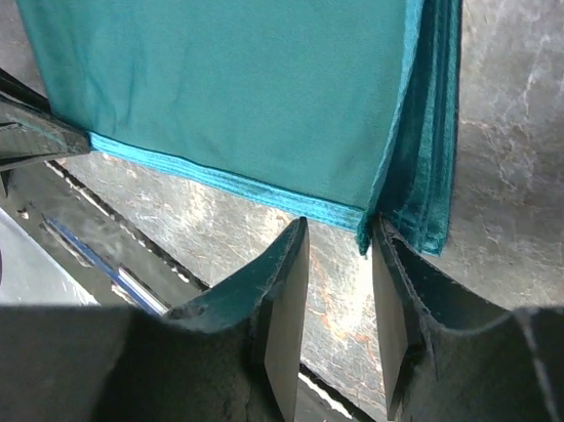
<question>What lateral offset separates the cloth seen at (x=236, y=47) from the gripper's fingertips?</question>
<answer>Left: 40 millimetres</answer>
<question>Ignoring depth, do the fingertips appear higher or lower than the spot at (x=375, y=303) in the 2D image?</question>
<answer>Higher</answer>
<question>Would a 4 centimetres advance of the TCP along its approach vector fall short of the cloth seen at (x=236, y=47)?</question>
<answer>Yes</answer>
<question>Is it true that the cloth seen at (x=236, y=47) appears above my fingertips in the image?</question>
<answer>Yes</answer>
